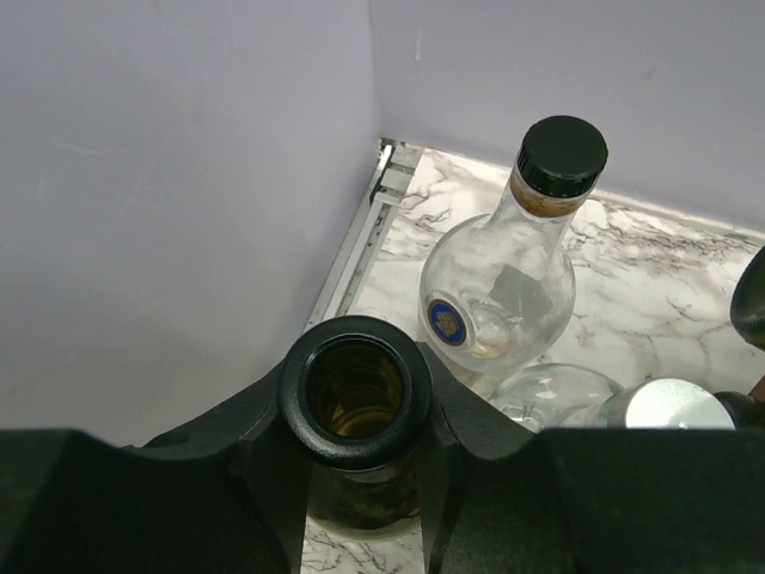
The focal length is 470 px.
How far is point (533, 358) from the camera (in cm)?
27.1
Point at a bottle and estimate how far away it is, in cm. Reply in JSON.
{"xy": [497, 292], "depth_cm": 23.6}
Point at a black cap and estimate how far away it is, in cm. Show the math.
Position in the image: (564, 150)
Endpoints: (524, 137), (599, 175)
Size in the image = sqrt((599 - 524)^2 + (175 - 137)^2) = 84 px
Physical size ≈ 2.8 cm
Distance from the camera = focal length * physical size / size in the image = 470 * 2.8 / 84 = 15.7 cm
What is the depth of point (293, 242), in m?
0.350
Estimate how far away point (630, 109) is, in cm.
36.6
